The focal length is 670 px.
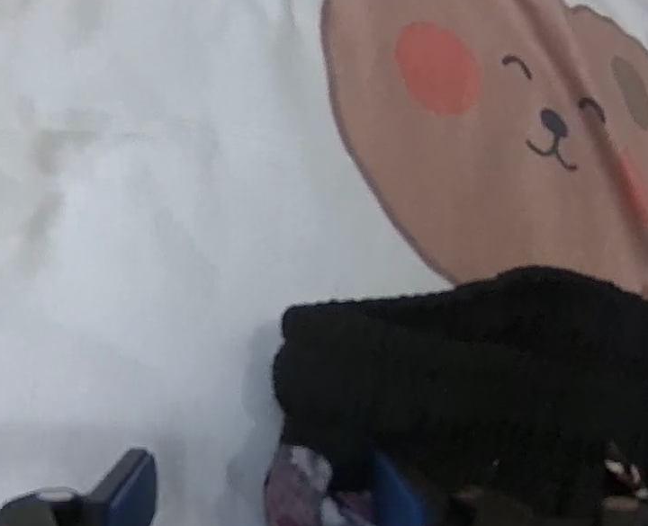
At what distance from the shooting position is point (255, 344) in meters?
0.188

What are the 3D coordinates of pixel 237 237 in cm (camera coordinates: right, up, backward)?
(-2.5, 0.7, -19.2)

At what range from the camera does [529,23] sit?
253 millimetres

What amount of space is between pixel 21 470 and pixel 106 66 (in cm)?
11.3

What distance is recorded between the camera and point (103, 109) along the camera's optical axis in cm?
17.7

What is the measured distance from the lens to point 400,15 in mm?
225

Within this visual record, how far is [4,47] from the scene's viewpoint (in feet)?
0.533

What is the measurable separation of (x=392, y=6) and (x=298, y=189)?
3.11 inches

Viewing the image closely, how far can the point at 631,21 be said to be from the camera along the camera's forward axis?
0.292 meters

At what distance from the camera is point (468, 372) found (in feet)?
0.541

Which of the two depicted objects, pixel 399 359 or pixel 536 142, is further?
pixel 536 142

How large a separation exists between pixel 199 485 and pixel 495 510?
0.102 meters

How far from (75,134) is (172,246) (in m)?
0.042

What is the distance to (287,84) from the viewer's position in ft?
0.663

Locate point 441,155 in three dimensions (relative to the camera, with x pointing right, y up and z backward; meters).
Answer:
(0.040, 0.036, -0.221)

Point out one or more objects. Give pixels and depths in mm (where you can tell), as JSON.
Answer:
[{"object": "cream bear-print bed sheet", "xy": [87, 33], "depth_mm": 175}, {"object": "black knit garment", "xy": [538, 384]}]

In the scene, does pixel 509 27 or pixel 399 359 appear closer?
pixel 399 359
